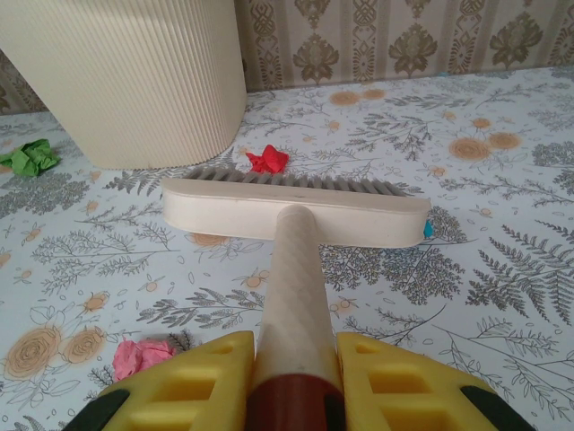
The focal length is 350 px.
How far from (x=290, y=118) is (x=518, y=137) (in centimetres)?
26.6

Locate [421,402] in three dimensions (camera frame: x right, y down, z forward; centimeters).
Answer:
(2.3, 3.3, 6.2)

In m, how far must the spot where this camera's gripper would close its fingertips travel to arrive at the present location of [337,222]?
0.103

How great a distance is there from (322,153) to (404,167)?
0.092 m

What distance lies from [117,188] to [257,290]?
0.229 metres

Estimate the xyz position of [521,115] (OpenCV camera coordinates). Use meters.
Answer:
(0.273, -0.117, 0.407)

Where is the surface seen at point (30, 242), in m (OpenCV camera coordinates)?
(-0.267, 0.028, 0.357)

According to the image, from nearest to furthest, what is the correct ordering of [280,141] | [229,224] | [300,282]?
[300,282] < [229,224] < [280,141]

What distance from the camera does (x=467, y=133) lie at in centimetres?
39.6

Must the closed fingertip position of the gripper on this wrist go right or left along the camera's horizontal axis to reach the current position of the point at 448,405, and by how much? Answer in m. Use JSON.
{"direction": "right", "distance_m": 0.027}

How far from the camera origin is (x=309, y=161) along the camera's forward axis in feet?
1.295

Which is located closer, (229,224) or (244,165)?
(229,224)

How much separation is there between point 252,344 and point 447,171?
327 mm

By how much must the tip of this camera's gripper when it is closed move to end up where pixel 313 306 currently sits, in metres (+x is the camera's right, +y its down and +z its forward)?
(0.006, -0.009, 0.008)

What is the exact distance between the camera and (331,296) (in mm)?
275

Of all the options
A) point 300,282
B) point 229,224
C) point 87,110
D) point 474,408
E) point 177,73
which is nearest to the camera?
point 474,408

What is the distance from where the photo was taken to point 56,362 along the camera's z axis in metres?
0.263

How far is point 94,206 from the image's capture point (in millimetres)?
385

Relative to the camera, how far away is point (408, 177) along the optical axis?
0.358 m

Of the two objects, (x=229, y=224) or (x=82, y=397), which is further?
(x=82, y=397)

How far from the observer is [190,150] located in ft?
1.311

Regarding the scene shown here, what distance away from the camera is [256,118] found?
47.2cm

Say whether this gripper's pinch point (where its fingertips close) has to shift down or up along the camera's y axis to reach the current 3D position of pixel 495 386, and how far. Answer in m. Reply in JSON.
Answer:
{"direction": "down", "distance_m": 0.072}

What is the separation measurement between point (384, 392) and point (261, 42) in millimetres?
533

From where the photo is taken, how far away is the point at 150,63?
1.042 ft

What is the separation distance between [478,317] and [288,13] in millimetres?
446

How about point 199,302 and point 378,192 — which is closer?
point 378,192
